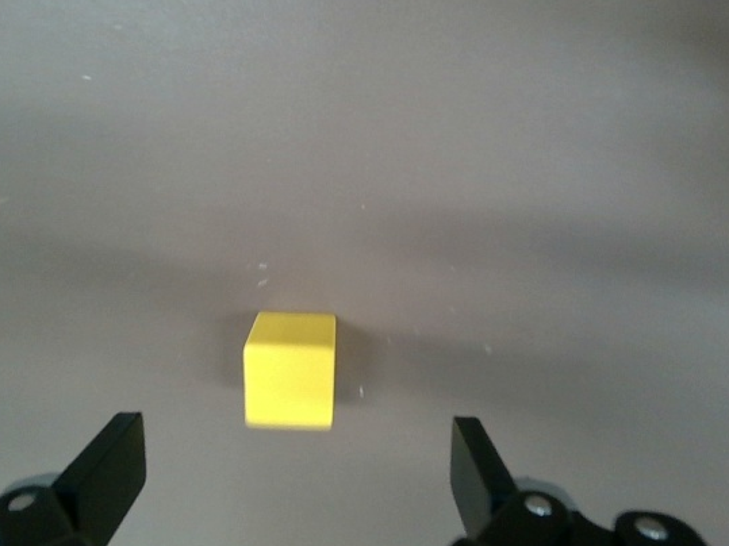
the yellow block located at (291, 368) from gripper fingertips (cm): 12
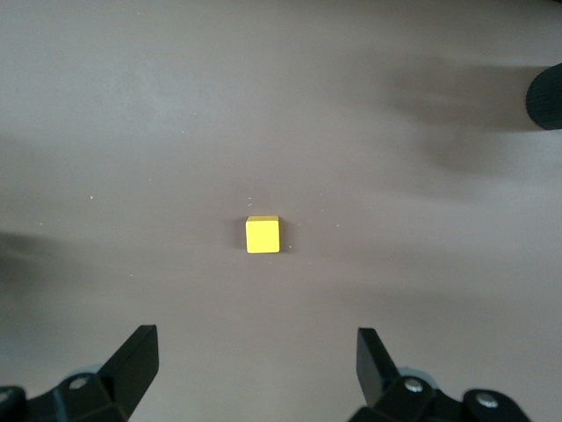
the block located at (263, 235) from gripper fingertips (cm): 35
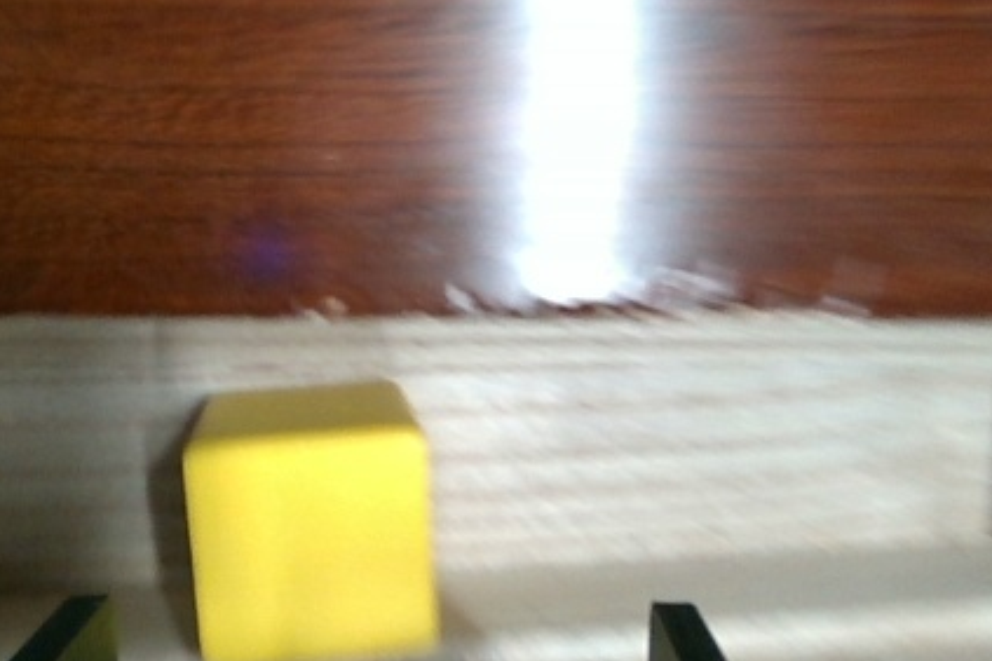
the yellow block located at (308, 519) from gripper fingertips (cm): 3
